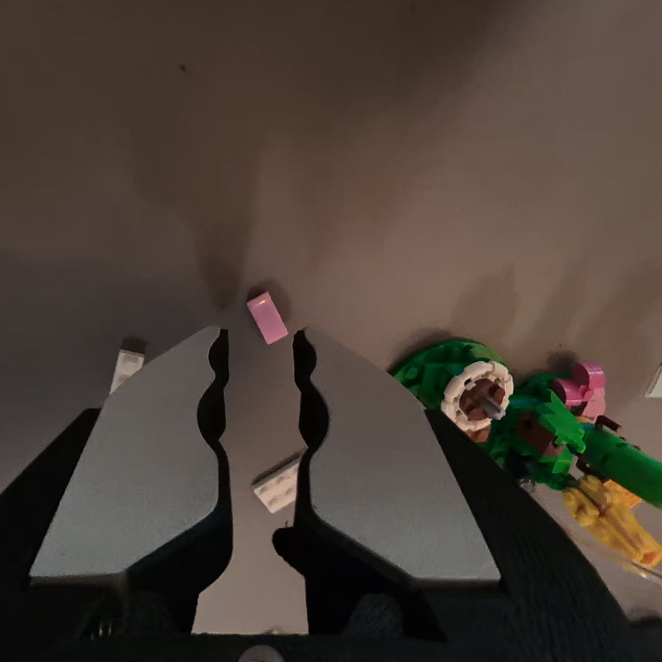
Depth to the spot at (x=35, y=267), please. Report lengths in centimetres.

12.2 centimetres

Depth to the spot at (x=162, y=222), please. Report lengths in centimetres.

13.2 centimetres

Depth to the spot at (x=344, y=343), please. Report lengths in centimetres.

16.9 centimetres

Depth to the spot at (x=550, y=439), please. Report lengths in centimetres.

17.6 centimetres

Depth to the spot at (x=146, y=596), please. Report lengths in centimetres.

5.5 centimetres

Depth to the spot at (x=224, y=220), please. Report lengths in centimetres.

13.8 centimetres

